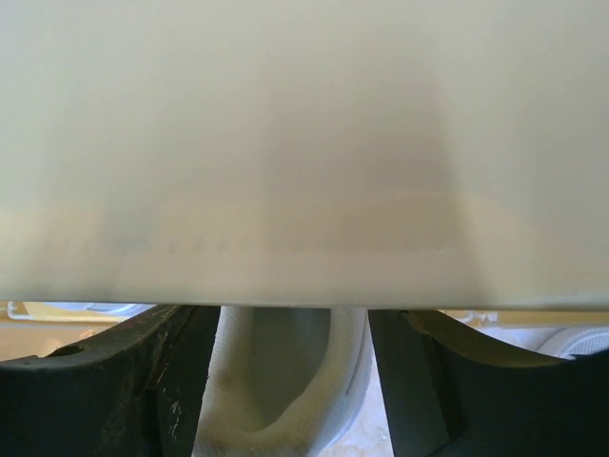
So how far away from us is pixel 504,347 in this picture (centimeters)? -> approx. 8.1 centimeters
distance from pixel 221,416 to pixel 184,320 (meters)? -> approx. 0.048 meters
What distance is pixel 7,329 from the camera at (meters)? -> approx. 0.288 meters
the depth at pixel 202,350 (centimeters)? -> approx. 12.0 centimeters
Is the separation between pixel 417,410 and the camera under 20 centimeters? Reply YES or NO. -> YES
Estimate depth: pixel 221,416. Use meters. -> approx. 0.128 meters
